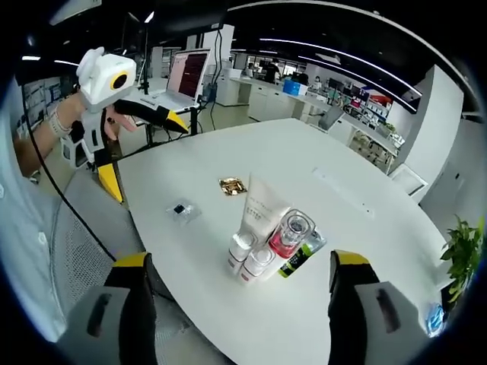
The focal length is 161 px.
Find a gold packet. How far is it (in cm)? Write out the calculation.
Position in the image: (232, 186)
Opposite edges: (220, 188), (243, 184)
Size in the image = √((243 - 220)² + (188 - 184)²) = 23 px
True size ≈ 6.5 cm
Distance = focal length × true size / size in the image = 161 × 6.5 / 23 = 45.5 cm
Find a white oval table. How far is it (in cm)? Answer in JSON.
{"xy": [342, 190], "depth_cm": 51.0}
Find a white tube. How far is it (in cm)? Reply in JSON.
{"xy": [263, 209], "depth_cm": 18.8}
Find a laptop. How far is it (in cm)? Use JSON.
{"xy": [182, 79], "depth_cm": 57.7}
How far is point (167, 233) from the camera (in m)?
0.300
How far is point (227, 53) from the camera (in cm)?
342.7
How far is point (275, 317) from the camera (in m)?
0.200
